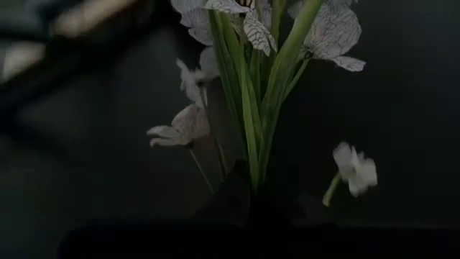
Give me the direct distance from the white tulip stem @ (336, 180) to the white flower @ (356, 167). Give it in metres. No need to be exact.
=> Close to 0.02 metres.
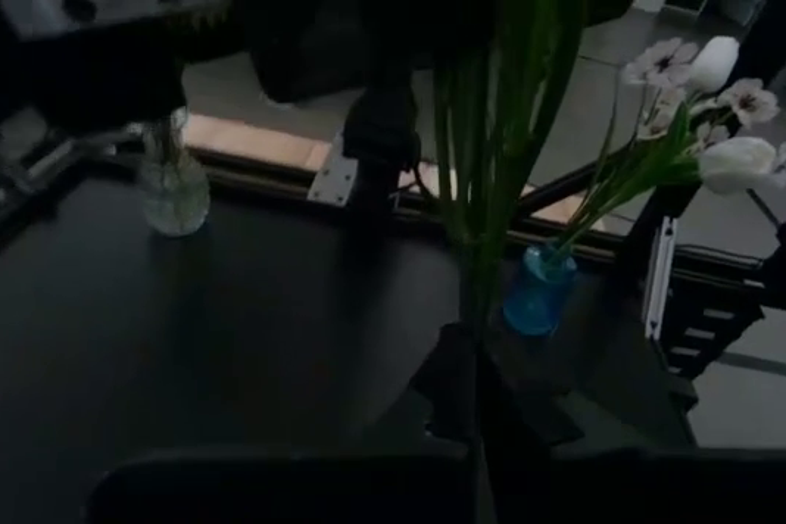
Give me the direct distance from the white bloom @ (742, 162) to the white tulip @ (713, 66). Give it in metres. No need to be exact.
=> Close to 0.18 metres.
